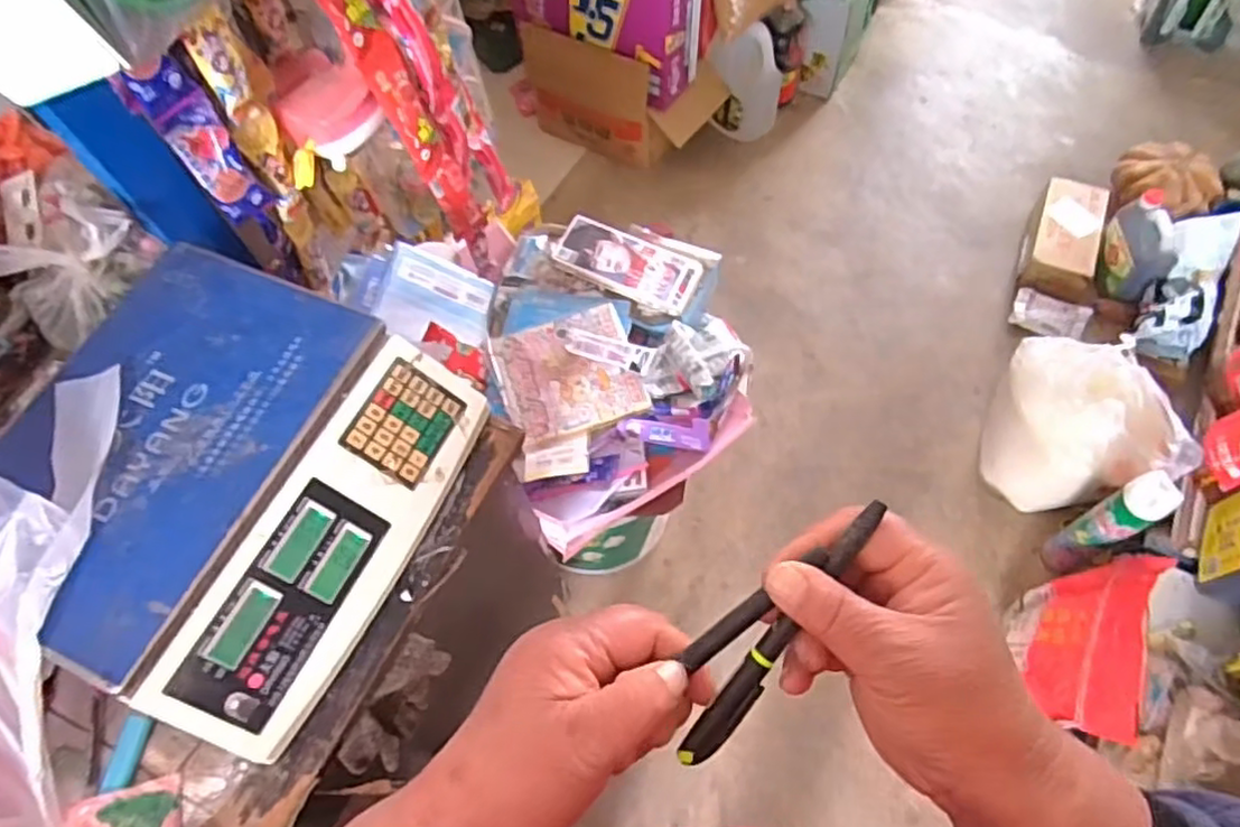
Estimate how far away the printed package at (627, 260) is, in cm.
109.2
